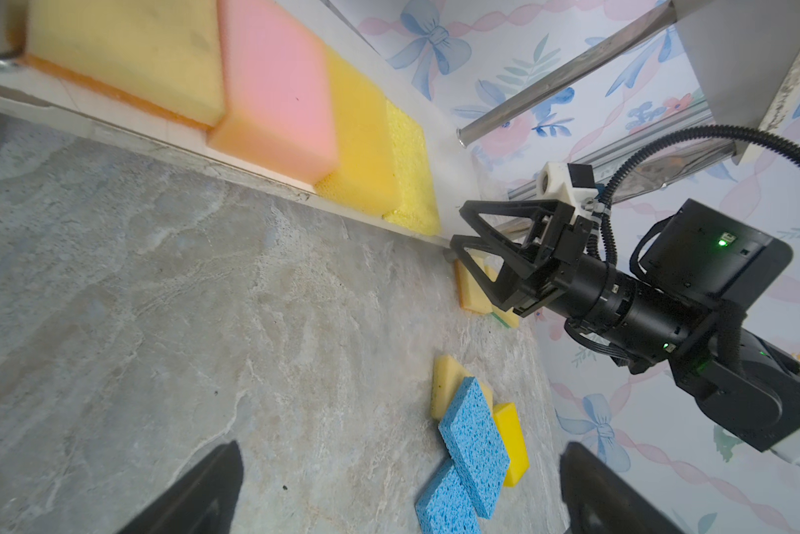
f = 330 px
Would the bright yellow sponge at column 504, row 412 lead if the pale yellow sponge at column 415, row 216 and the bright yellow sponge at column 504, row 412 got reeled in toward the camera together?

no

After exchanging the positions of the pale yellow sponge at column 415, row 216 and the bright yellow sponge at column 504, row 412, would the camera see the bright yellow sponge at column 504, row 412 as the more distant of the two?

no

